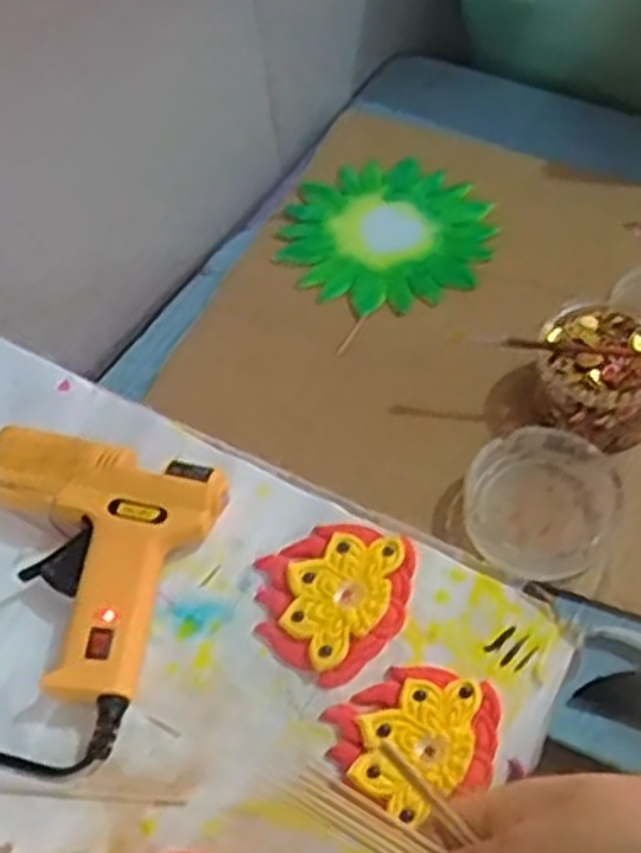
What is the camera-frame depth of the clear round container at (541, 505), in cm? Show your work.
Opposite edges: (461, 503), (620, 503)
Physical size across the line of sight ≈ 10.7 cm
Size in the image = 620 - 461 = 159 px
Focal length ≈ 980 px
Distance = focal length × physical size / size in the image = 980 × 10.7 / 159 = 65.9 cm
